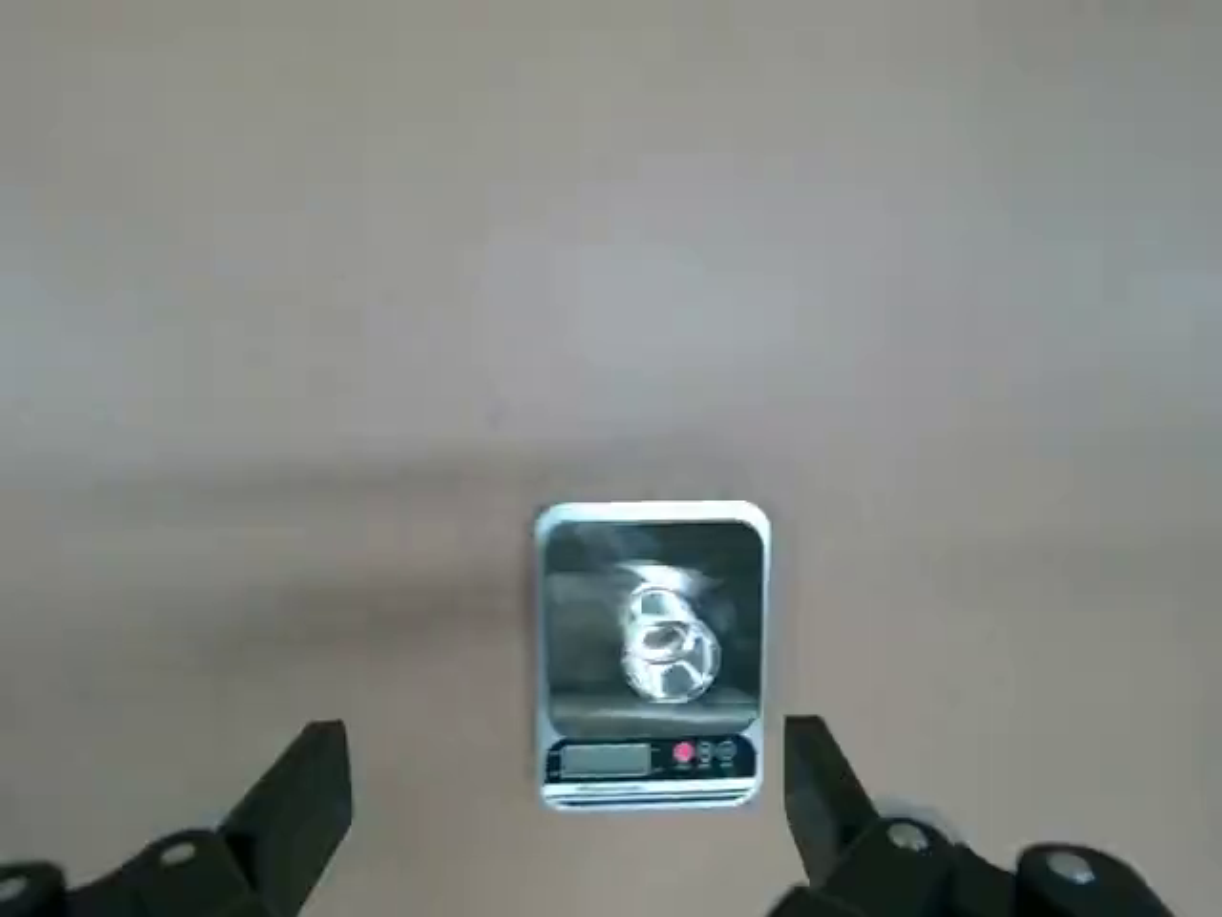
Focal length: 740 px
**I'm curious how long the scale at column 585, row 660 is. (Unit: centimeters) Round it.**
Probably 21 cm.

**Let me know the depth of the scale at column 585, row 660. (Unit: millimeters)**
About 472 mm from the camera.

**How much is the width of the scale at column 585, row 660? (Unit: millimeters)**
Just about 144 mm.

